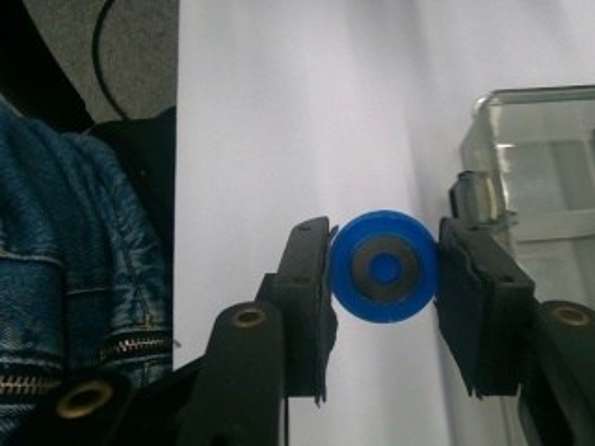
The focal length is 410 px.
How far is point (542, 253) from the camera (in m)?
0.176
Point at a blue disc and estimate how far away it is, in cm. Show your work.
Pixel: (383, 253)
Edges: (383, 210), (383, 322)
Span in the image = 322 - 210 = 112 px
Real span ≈ 2.4 cm
Distance from the camera = focal length × real span / span in the image = 410 × 2.4 / 112 = 8.8 cm
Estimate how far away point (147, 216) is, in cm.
24.6
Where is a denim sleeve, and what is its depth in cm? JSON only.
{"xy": [47, 220], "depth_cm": 19.4}
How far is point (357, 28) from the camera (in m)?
0.205
